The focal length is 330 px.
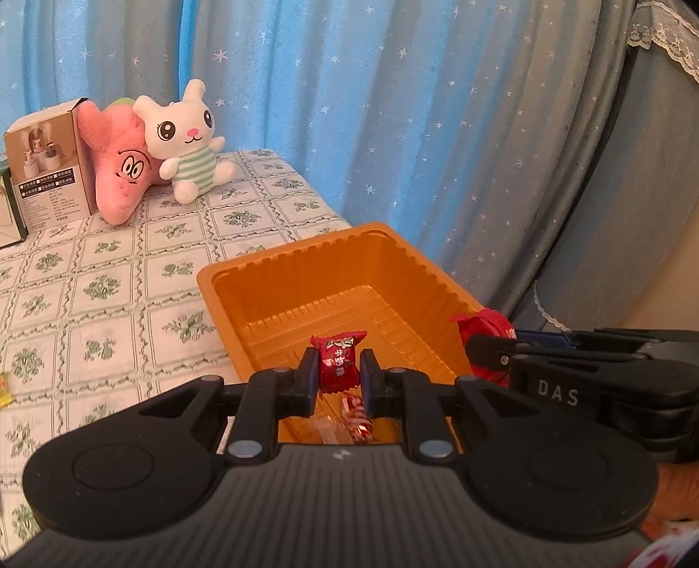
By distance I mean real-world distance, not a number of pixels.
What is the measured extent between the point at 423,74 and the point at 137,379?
0.791 meters

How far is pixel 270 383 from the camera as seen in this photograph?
89 millimetres

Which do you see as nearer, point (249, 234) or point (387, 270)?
point (387, 270)

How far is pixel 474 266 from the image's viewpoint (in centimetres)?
111.0

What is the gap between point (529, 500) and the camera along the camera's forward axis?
40 millimetres

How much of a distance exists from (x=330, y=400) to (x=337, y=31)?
718mm

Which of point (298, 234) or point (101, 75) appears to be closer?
point (298, 234)

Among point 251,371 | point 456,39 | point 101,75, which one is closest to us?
point 251,371

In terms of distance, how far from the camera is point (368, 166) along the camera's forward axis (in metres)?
0.817

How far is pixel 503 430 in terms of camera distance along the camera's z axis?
0.061 metres

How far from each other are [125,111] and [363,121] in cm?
54.9

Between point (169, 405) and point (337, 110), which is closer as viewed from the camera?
point (169, 405)

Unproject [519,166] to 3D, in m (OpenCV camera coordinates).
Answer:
(0.552, -0.340, 0.861)

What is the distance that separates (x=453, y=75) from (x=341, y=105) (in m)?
0.308

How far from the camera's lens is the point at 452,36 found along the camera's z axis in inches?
23.90

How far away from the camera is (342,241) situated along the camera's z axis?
339 mm

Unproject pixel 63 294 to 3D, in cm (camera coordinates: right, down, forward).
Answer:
(-33.5, 2.2, 28.6)

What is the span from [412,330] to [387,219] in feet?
2.009

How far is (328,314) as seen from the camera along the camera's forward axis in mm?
339

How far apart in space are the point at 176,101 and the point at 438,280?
1.996 feet

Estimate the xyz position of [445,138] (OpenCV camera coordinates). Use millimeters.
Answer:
(292, -387, 825)

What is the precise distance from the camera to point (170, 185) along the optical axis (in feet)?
1.667

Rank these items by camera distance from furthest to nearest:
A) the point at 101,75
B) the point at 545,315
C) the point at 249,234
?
the point at 545,315
the point at 101,75
the point at 249,234
